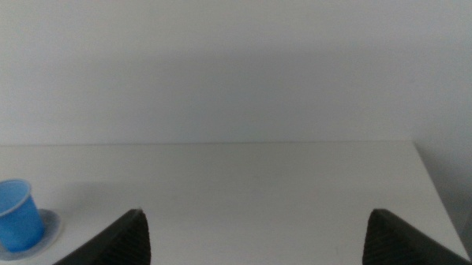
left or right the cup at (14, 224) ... left
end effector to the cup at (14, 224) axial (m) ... 0.276
